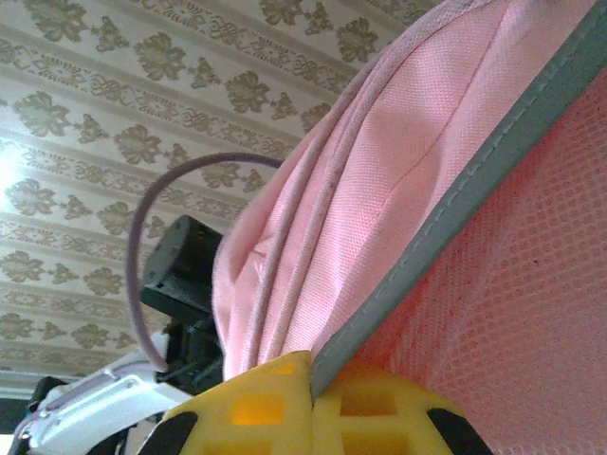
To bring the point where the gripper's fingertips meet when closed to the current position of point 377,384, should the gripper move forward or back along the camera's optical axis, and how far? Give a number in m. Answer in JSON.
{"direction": "back", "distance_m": 0.021}

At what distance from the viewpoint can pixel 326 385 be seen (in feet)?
0.23

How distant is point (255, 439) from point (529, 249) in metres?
0.08

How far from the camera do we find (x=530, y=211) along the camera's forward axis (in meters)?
0.09

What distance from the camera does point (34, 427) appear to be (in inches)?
13.95

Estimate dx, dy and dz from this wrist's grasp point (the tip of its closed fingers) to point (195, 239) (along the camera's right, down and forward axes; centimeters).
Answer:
(-7.5, -2.7, 15.5)

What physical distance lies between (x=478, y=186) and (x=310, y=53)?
1.933 ft

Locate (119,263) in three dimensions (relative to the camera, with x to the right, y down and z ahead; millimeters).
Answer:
(-350, 67, 688)

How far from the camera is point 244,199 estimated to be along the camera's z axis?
0.68 m

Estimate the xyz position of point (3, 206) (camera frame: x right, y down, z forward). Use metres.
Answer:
(-0.490, -0.034, 0.592)

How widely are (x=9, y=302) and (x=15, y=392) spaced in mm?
203

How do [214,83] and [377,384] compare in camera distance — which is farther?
[214,83]

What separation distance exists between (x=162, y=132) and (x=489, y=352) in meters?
0.60

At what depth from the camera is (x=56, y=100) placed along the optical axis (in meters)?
0.54

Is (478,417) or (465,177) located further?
(478,417)

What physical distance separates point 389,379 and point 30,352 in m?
0.90

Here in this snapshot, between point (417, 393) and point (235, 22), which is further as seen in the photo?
point (235, 22)

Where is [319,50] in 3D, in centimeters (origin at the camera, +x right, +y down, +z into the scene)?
(2.0, -28.2, 58.9)

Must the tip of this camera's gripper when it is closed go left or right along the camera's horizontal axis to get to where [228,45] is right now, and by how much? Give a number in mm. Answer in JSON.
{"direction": "left", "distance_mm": 119}

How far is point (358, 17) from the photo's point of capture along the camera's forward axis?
22.75 inches

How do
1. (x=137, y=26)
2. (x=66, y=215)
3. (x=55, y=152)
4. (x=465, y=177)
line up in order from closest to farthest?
(x=465, y=177), (x=137, y=26), (x=55, y=152), (x=66, y=215)

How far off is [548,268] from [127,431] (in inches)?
19.38

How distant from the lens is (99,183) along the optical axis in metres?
0.61

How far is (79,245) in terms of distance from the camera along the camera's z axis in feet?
2.15

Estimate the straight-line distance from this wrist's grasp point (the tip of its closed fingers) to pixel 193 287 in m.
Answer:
0.17

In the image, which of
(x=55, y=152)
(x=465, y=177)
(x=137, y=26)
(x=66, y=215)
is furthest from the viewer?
(x=66, y=215)

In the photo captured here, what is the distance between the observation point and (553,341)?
0.09 m
